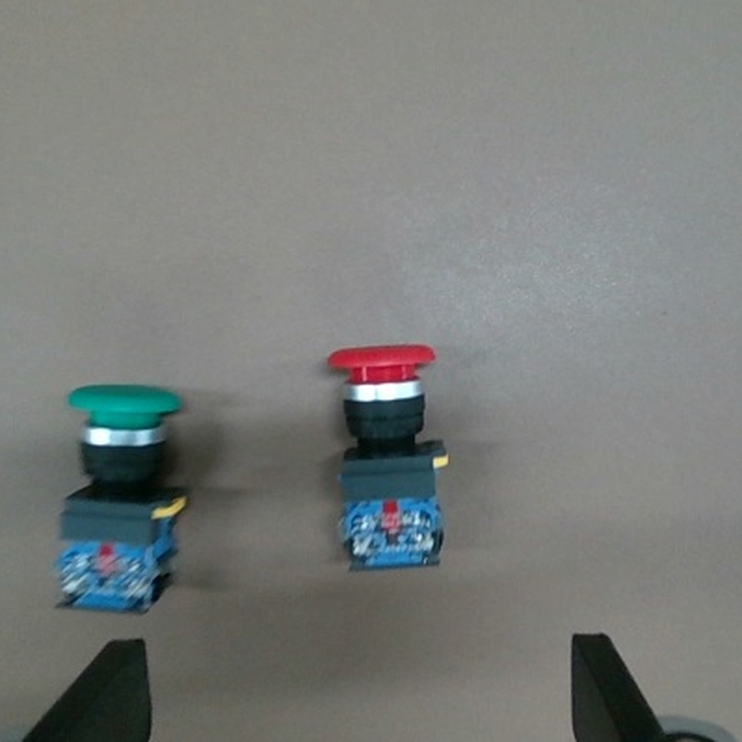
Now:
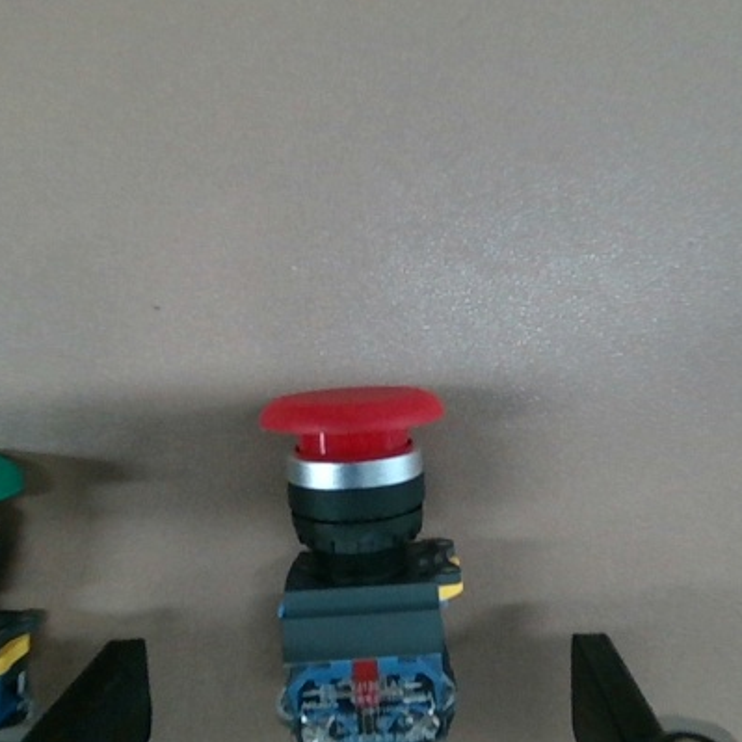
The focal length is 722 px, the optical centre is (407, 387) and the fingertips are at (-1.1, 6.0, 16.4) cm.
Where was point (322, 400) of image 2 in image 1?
[363, 350]
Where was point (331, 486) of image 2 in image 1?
[369, 398]
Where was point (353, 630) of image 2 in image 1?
[383, 484]
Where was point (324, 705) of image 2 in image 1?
[366, 528]
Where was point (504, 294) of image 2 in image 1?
[474, 288]
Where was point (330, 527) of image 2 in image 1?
[369, 422]
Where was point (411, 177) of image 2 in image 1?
[416, 215]
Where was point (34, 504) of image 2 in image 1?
[183, 420]
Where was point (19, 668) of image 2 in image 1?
[179, 515]
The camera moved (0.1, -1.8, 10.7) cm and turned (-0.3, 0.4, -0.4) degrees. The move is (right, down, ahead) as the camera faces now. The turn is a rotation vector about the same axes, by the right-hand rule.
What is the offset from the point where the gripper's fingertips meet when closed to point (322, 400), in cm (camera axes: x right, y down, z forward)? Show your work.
In image 1: (363, 350)
Lens distortion: small
With the camera's turn undone = (363, 350) rotated by (0.3, -0.4, 0.4) degrees = (358, 346)
Disparity in y = 346 − 400 = -54 px
Pixels from centre = 346 − 387 = -41 px
Depth = (focal length × move down − pixels from centre × move ahead) ÷ disparity = (722 × (-1.8) − (-41) × 10.7) ÷ (-54) = (-1299.6 − (-438.7)) ÷ (-54) = -860.9 ÷ (-54) = 15.9 cm
Right of the camera = (x − centre x) × depth ÷ focal length = (322 − 407) × 15.9 ÷ 722 = -1.9 cm
Down from the camera = (y − centre y) × depth ÷ focal length = (400 − 387) × 15.9 ÷ 722 = 0.3 cm
From the fingertips = (right, down, depth) − fingertips = (-1.9, 0.3, 15.9) − (-1.1, 6.0, 16.4) = (-0.8, -5.7, -0.5) cm
Between the fingers? no
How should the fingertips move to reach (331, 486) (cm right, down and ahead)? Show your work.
In image 1: (369, 398)
Lens distortion: small
With the camera's turn undone = (369, 398) rotated by (0.3, -0.4, 0.4) degrees = (364, 394)
Disparity in y = 394 − 486 = -92 px
Pixels from centre = 394 − 387 = 7 px
Depth = (focal length × move down − pixels from centre × move ahead) ÷ disparity = (722 × (-1.8) − 7 × 10.7) ÷ (-92) = (-1299.6 − 74.9) ÷ (-92) = -1374.5 ÷ (-92) = 14.9 cm
Right of the camera = (x − centre x) × depth ÷ focal length = (331 − 407) × 14.9 ÷ 722 = -1.6 cm
Down from the camera = (y − centre y) × depth ÷ focal length = (486 − 387) × 14.9 ÷ 722 = 2.0 cm
From the fingertips = (right, down, depth) − fingertips = (-1.6, 2.0, 14.9) − (-1.1, 6.0, 16.4) = (-0.5, -4.0, -1.5) cm
Between the fingers? no
